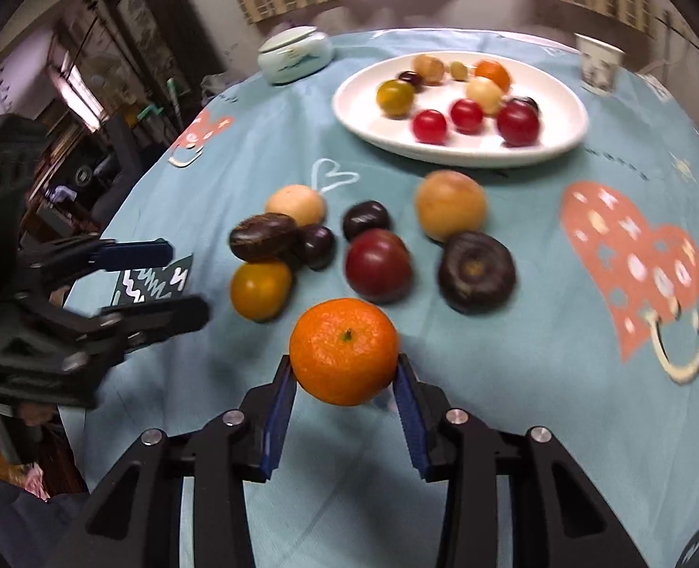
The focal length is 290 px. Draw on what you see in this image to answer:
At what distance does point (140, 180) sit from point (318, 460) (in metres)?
0.510

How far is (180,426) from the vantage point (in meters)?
0.159

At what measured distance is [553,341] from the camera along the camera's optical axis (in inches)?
5.06

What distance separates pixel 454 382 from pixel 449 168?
158 mm

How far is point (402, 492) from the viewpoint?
0.378ft

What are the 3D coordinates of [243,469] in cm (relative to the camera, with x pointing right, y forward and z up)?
(-2.7, 6.0, -4.8)

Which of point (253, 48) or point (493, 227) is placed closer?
point (493, 227)

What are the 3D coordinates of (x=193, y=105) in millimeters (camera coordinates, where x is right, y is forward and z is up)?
(-866, 1217, 1005)

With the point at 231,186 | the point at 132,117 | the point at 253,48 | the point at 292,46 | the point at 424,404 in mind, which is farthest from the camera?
the point at 132,117

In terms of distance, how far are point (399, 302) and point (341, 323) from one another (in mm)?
69

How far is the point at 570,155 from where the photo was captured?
181 mm

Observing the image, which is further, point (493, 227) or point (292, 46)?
point (292, 46)

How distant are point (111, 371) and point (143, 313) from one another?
0.647ft

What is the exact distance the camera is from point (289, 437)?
0.143 metres

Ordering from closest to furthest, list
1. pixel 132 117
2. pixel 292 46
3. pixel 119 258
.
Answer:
pixel 119 258, pixel 292 46, pixel 132 117

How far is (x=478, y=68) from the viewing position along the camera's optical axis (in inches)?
8.39

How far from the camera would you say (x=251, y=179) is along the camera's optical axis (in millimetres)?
272

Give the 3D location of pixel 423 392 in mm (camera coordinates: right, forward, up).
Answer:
(25, 90, -36)

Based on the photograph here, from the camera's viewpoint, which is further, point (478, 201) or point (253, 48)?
point (253, 48)

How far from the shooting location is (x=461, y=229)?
0.511ft

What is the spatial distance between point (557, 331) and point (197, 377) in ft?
0.757

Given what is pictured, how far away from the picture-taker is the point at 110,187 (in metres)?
2.431

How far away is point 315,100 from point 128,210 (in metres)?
0.328
